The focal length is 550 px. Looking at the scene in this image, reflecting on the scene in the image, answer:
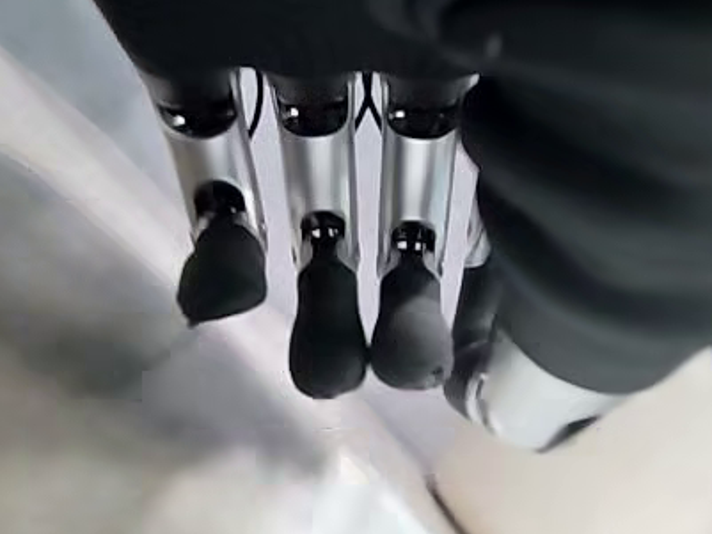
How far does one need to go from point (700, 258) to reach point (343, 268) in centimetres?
8.9

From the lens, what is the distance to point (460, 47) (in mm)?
65

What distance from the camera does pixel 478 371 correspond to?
114mm

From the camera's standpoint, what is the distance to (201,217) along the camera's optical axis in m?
0.136

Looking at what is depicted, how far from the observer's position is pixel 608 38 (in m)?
0.053

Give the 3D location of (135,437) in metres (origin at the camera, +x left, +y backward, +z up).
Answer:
(0.048, -0.121, -0.038)

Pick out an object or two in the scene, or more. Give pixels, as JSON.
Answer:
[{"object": "cup", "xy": [670, 497]}]

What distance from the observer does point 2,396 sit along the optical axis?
0.103m

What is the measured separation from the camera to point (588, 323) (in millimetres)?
78

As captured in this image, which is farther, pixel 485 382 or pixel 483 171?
pixel 485 382

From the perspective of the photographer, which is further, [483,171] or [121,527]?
[121,527]

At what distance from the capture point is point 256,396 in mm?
169

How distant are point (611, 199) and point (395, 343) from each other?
0.207ft

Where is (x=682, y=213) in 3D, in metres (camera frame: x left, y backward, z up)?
(-0.036, -0.060, 0.006)

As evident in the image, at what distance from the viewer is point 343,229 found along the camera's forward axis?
0.148 metres

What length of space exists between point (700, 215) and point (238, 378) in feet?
0.457

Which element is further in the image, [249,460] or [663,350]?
[249,460]
